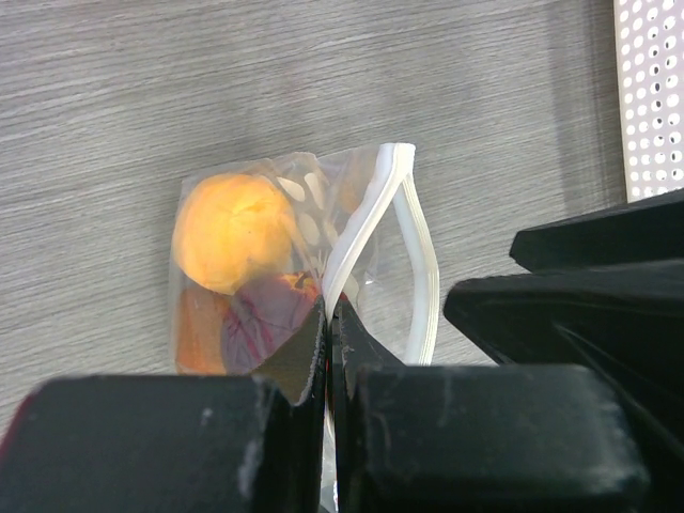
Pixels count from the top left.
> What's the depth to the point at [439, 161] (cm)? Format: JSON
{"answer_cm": 28.3}
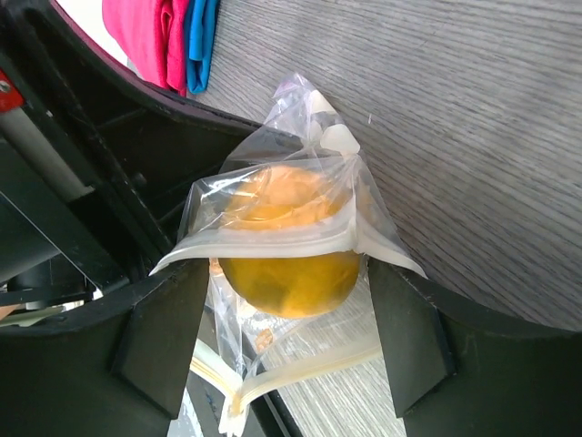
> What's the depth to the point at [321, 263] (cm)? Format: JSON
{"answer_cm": 12.0}
